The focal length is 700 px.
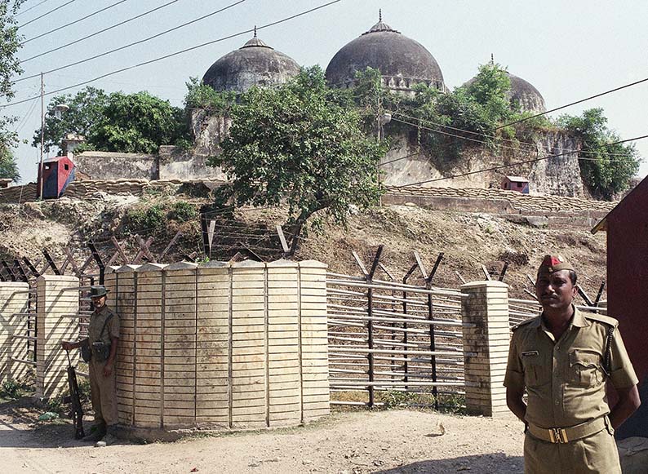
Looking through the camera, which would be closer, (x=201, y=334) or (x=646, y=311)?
(x=646, y=311)

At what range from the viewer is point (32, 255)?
66.5 feet

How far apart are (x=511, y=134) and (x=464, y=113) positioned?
122 inches

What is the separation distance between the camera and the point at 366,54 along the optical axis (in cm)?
3344

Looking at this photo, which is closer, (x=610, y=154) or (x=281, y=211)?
(x=281, y=211)

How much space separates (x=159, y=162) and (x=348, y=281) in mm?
18782

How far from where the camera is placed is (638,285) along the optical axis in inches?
216

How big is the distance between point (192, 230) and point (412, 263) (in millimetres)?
6285

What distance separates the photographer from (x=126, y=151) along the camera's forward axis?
2645 centimetres

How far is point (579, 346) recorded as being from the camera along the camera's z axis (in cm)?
332

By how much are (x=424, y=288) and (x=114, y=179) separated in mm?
18721

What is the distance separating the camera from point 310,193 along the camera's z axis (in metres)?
17.9

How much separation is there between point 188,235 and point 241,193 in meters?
2.12

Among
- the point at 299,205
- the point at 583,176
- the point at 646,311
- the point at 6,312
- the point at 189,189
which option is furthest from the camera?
the point at 583,176

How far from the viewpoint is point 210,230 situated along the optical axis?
1129 centimetres

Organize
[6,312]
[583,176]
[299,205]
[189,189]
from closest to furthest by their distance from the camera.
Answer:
[6,312], [299,205], [189,189], [583,176]

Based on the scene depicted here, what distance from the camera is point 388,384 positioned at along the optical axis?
26.3ft

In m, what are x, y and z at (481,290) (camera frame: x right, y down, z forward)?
(1.67, 0.56, 7.43)

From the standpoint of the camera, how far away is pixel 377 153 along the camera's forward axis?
764 inches

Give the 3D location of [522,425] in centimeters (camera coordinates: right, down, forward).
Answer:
(191, 181, 675)

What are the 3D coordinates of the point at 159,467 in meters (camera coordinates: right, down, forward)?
(-1.35, 1.90, 5.79)

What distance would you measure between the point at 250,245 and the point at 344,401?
38.9ft

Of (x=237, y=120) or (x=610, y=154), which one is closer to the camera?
(x=237, y=120)
